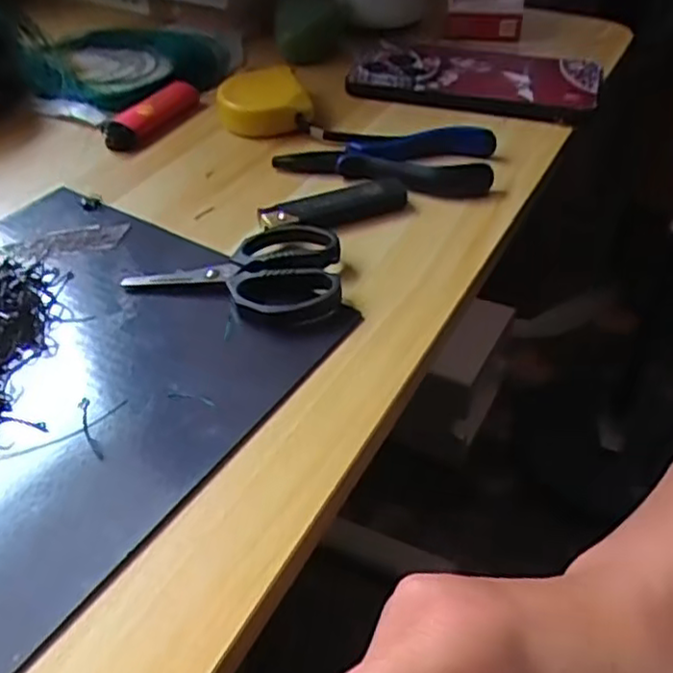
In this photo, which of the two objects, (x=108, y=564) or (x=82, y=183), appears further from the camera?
(x=82, y=183)

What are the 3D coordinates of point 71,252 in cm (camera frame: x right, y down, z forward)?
(-13.2, -4.2, 34.6)

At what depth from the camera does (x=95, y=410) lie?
0.272 m

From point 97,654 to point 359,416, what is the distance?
0.398 feet

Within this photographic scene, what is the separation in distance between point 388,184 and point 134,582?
0.242m

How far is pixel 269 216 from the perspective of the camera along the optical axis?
13.72 inches

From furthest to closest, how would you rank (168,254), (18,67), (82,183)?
(18,67) > (82,183) > (168,254)

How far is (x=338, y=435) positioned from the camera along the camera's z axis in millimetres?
264

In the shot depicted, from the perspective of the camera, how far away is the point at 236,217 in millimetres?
375

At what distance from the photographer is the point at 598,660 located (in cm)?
19.8

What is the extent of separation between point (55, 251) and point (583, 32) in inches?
17.43

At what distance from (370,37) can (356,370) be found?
35.3 centimetres

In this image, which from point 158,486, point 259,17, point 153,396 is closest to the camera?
point 158,486

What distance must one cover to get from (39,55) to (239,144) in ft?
0.628

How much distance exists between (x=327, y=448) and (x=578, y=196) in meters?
0.921

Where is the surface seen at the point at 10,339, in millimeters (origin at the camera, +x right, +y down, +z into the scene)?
(-137, 1, 292)

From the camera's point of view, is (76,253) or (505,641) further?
(76,253)

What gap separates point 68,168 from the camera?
41.2 centimetres

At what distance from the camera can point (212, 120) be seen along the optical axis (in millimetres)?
443

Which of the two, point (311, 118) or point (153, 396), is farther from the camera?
point (311, 118)

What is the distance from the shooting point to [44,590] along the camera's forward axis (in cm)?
21.8

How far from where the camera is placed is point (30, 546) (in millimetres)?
228

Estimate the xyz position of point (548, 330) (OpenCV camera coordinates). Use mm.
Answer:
(462, -14, 1519)
